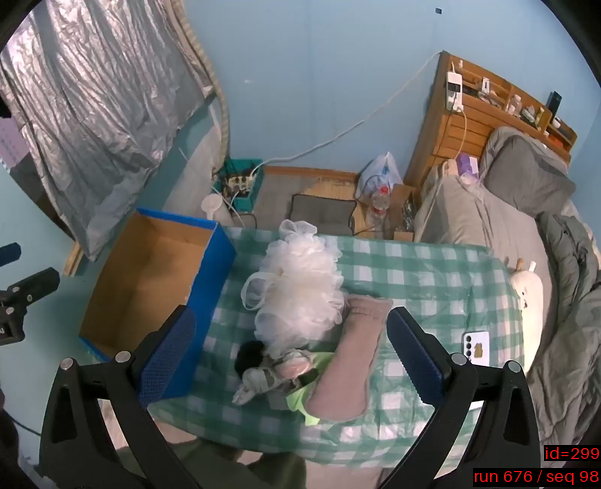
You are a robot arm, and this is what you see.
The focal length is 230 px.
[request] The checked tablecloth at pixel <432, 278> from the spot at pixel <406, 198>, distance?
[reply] 86.5 cm.
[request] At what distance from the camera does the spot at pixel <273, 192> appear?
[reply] 143.7 cm.
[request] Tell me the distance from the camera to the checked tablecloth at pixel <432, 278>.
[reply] 39.1 cm.
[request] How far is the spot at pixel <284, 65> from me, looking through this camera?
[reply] 85.2 cm.
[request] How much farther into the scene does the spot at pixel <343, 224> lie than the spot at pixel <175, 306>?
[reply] 60.4 cm.
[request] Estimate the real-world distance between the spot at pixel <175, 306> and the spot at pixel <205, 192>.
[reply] 98.3 cm.
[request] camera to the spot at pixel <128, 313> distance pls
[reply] 39.7 cm.
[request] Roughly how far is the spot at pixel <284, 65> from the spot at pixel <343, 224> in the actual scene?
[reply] 81.1 cm.
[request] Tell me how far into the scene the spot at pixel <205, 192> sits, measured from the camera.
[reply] 125.3 cm.
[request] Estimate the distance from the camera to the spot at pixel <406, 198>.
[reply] 112.2 cm.
